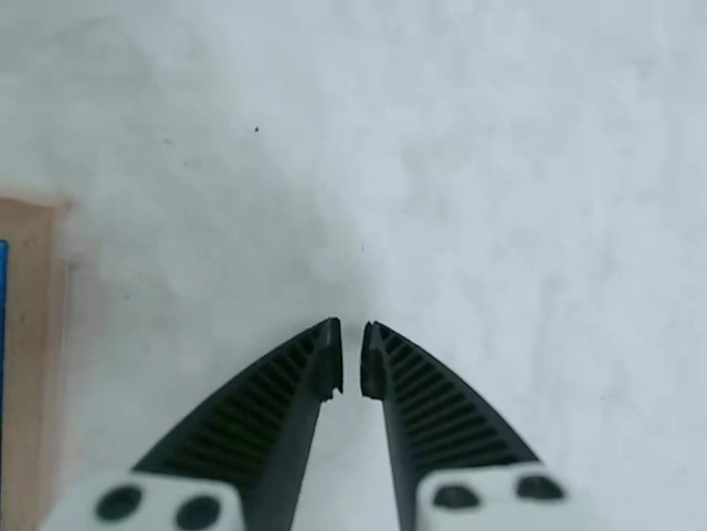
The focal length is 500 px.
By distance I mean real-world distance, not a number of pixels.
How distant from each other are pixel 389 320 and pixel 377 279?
1.1cm

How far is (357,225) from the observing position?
121 mm

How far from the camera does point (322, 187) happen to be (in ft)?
0.390

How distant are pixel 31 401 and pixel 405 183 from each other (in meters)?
0.107

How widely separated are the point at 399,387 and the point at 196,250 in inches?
2.36

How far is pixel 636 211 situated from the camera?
120mm

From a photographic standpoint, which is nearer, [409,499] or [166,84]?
[409,499]

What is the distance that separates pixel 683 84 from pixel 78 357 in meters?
0.161

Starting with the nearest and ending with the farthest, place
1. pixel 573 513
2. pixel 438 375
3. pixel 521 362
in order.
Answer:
1. pixel 573 513
2. pixel 438 375
3. pixel 521 362

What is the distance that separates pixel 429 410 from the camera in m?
0.095

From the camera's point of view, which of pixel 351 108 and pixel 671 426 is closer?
pixel 351 108

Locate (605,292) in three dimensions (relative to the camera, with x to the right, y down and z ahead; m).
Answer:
(0.060, 0.007, 0.126)

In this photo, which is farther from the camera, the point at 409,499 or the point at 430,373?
the point at 430,373

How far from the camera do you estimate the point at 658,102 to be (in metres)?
0.114

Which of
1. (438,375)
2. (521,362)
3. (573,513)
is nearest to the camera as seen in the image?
(573,513)

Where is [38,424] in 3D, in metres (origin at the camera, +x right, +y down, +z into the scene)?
(-0.083, 0.040, 0.126)

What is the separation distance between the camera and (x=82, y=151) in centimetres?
11.7

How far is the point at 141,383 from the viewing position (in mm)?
131

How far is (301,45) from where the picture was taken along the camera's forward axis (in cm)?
11.1

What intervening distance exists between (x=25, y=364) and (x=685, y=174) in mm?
165

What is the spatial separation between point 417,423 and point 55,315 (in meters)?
0.092

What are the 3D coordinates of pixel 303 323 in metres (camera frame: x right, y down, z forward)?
(-0.016, 0.015, 0.127)

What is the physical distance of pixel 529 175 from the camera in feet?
0.388
